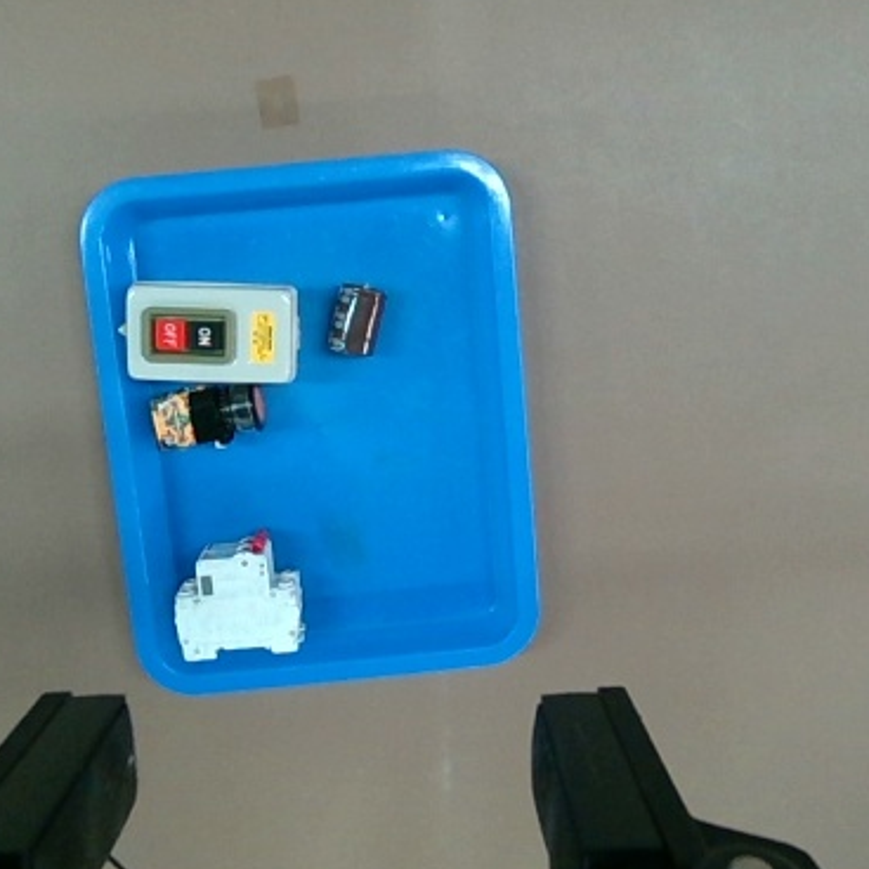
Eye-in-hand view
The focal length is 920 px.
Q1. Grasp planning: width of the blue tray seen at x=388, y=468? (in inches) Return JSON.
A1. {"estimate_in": 10.4}

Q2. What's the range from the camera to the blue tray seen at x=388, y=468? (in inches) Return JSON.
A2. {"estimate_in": 24.1}

